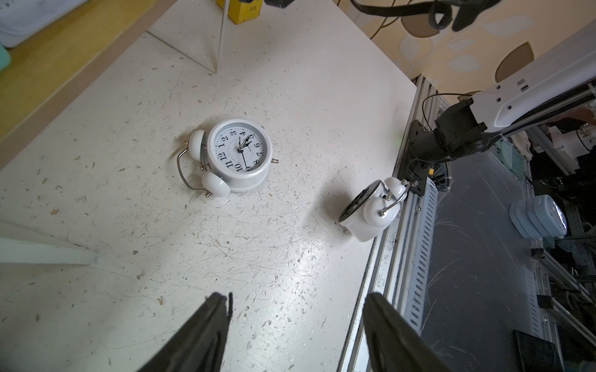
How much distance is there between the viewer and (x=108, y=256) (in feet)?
0.684

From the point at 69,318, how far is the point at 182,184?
148mm

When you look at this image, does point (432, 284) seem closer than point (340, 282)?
No

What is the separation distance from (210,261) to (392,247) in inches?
11.89

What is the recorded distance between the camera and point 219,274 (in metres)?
0.245

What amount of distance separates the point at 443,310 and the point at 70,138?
1.944ft

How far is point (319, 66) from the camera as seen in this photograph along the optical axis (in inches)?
17.47

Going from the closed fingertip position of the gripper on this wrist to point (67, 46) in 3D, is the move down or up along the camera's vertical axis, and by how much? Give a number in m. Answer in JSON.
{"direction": "up", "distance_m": 0.117}

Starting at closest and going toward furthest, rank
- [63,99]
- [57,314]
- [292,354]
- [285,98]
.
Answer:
[63,99], [57,314], [292,354], [285,98]

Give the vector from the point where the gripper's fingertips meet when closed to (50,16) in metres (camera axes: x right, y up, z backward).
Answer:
(-0.124, 0.130, -0.009)

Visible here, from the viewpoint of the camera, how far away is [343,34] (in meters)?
0.523

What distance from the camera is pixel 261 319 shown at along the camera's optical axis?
250mm

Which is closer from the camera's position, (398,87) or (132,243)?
(132,243)

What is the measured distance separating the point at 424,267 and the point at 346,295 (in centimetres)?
18.3

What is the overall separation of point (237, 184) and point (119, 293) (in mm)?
152

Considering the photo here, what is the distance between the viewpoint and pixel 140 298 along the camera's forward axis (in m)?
0.209

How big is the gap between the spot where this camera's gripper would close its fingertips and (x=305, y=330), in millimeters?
213

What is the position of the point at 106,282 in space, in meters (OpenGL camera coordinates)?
(-0.186, -0.089, -0.202)

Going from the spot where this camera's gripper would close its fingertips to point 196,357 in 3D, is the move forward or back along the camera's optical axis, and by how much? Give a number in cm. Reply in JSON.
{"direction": "back", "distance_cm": 2.8}

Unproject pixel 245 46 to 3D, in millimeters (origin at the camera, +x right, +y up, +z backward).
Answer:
(-92, 233, -372)

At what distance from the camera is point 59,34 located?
10.6 cm

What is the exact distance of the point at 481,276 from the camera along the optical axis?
454 mm

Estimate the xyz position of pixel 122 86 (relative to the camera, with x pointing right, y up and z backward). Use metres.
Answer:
(-0.221, 0.118, -0.264)

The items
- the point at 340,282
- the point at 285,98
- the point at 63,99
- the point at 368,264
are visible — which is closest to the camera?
the point at 63,99

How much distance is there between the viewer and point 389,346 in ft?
0.234

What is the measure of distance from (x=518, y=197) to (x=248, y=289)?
872mm

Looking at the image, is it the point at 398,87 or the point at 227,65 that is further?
the point at 398,87
